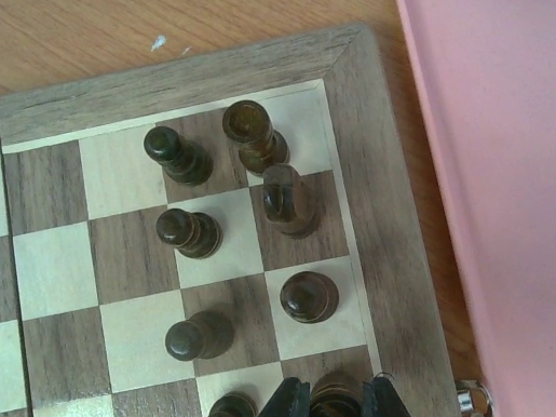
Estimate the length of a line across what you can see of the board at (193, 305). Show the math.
Actual size ≈ 14.3 cm
Endpoints: (23, 340), (425, 259)
Size in the image = √((425 − 23)² + (340 − 259)²) = 410 px
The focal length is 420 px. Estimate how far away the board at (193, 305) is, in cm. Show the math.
Depth = focal length × actual size / size in the image = 420 × 14.3 / 410 = 14.6 cm
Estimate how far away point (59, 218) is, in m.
0.151
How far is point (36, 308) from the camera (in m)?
0.148
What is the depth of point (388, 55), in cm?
17.8
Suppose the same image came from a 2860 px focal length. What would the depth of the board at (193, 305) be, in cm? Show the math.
Depth = focal length × actual size / size in the image = 2860 × 14.3 / 410 = 99.8 cm
